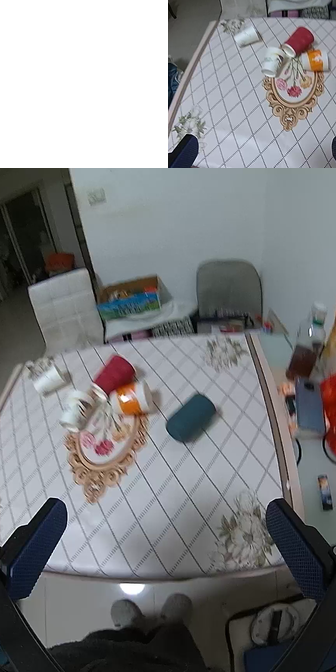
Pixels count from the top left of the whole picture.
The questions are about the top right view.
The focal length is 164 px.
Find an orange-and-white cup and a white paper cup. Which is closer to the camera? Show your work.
Orange-and-white cup: at (315, 60), depth ~ 50.7 cm
White paper cup: at (246, 36), depth ~ 64.3 cm
Comparison: 50.7 < 64.3
Closer: orange-and-white cup
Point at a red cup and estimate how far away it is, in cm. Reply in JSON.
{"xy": [299, 40], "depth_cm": 57.2}
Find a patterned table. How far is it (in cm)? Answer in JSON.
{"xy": [236, 119], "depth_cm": 50.8}
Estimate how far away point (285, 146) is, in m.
0.448
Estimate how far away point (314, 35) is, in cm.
65.1
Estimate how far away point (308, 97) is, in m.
0.517
